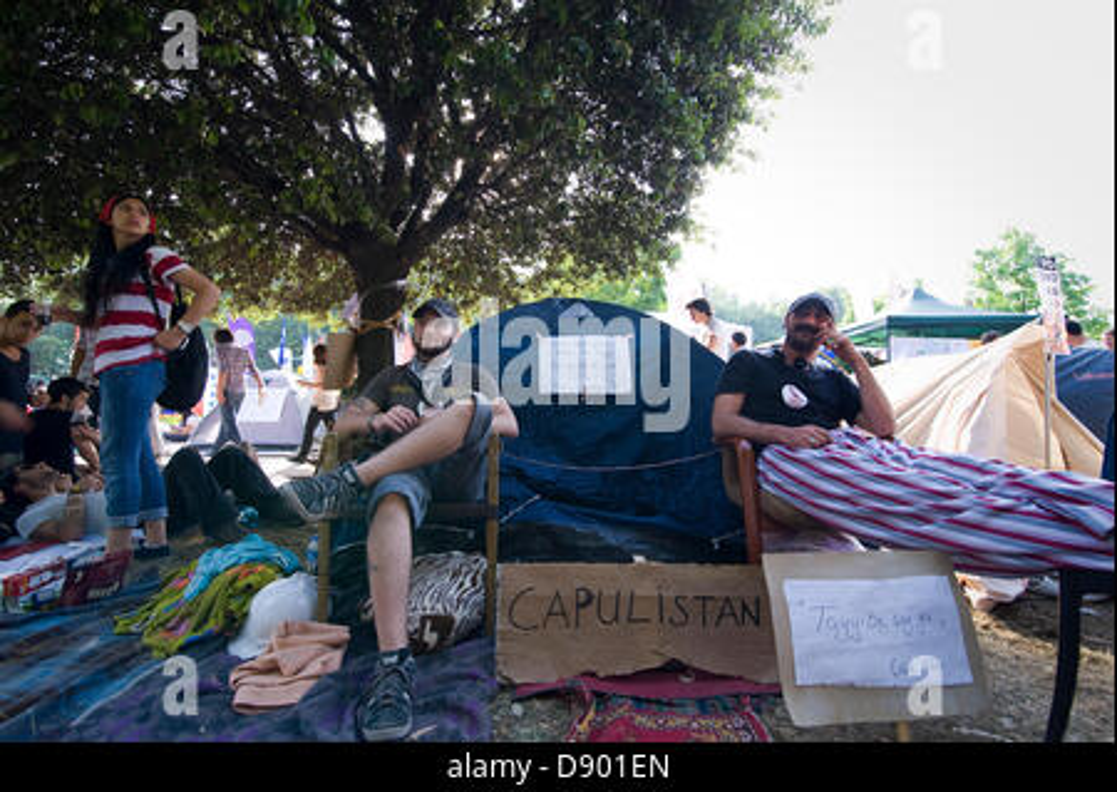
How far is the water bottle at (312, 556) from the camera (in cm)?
244.8
